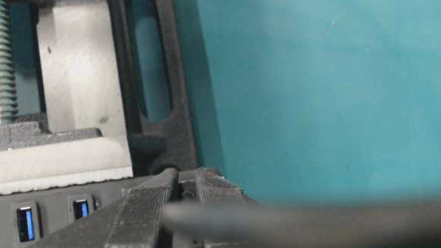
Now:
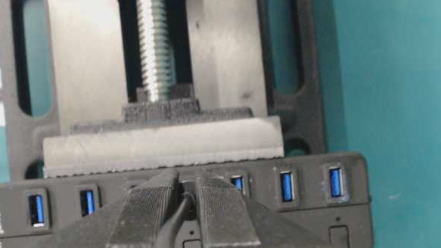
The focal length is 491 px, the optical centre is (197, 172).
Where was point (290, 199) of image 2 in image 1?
hidden
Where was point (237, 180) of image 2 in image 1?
[83, 204]
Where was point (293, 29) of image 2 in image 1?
[162, 56]
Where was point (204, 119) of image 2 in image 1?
[47, 142]
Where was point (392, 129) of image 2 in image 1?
[270, 152]
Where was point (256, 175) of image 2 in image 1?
[103, 197]
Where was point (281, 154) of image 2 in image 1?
[130, 174]
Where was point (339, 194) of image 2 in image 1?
hidden
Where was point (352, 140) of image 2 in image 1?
[230, 165]
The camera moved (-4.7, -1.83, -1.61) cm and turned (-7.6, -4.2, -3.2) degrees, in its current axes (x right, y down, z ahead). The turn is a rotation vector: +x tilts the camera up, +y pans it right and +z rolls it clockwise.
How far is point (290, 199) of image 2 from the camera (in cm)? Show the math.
Match in image 1: hidden, so can't triangulate
Depth ≈ 20.9 cm
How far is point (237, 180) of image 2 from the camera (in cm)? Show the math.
Match in image 1: (83, 204)
Lens distortion: small
Corrected for the turn = (83, 204) rotated by (7.6, 4.2, 3.2) degrees = (121, 133)
Shift in x = 121 − 237 = -116 px
Pixels from centre = 121 − 197 = -76 px
Depth = (focal length × move right − pixels from centre × move ahead) ÷ shift = (491 × (-4.7) − (-76) × (-1.61)) ÷ (-116) = (-2307.7 − 122.36) ÷ (-116) = -2430.06 ÷ (-116) = 20.9 cm
